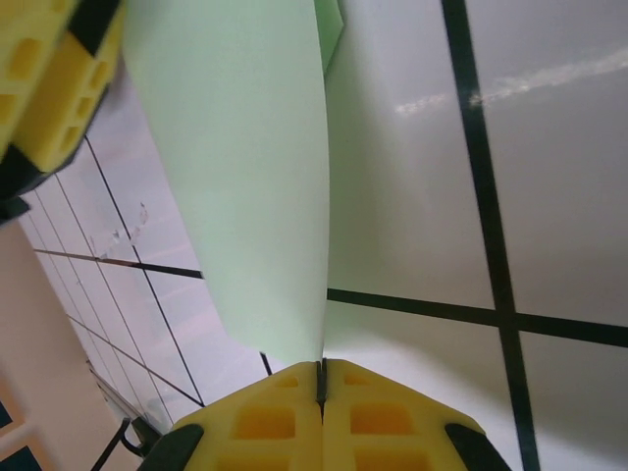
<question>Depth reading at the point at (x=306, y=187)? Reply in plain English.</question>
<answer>Looks like 9.8 centimeters.</answer>
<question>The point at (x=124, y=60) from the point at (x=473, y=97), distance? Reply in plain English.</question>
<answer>It comes to 12.9 centimeters.</answer>
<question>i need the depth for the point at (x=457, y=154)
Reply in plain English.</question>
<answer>About 7.0 centimeters from the camera.</answer>
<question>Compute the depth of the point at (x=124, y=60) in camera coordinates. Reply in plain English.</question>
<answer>It's about 14.0 centimeters away.</answer>
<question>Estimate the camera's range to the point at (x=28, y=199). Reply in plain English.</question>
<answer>Looks like 39.0 centimeters.</answer>
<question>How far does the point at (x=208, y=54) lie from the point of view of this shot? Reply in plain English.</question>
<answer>The camera is 10.1 centimeters from the point at (x=208, y=54).</answer>
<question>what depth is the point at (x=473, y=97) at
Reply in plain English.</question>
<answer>Somewhere near 6.4 centimeters.</answer>
